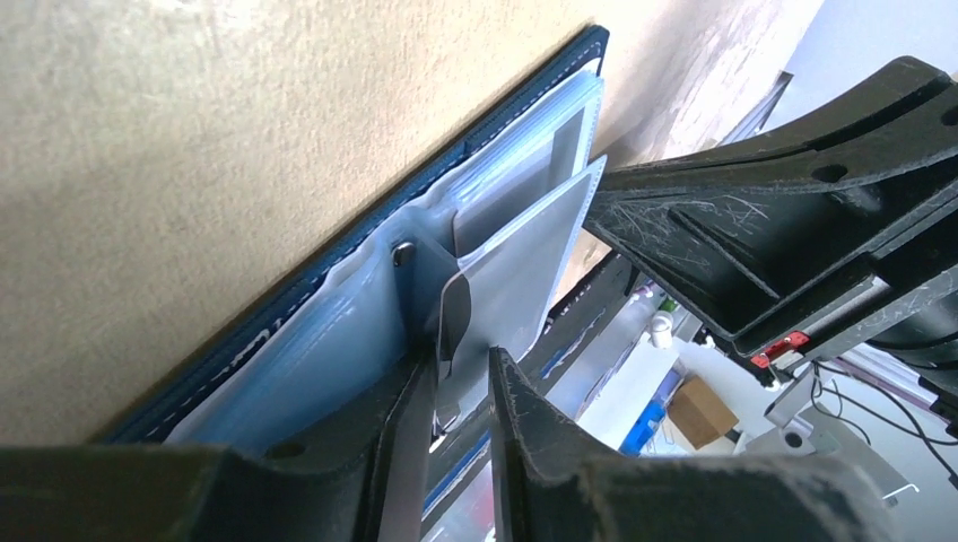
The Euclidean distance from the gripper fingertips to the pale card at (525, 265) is 1.4 inches.
